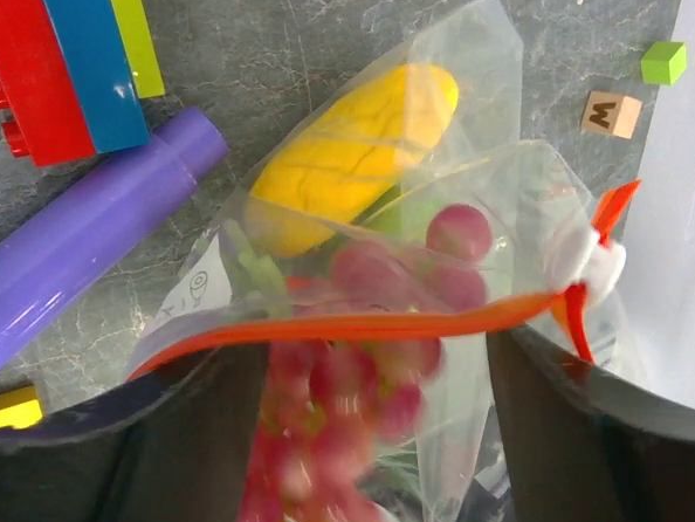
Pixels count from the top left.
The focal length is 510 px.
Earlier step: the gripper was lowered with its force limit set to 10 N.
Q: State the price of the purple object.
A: Can't tell from the photo.
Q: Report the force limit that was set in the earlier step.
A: 10 N
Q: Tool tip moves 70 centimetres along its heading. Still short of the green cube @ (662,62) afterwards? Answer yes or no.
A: no
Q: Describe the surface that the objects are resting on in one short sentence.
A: They are on a grey surface with a stone-like, veined pattern.
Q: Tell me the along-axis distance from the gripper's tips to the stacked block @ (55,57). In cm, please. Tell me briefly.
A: Approximately 7.2 centimetres.
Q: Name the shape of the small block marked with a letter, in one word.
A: Cube
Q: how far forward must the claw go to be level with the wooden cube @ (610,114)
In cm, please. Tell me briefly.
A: Approx. 24.7 centimetres.
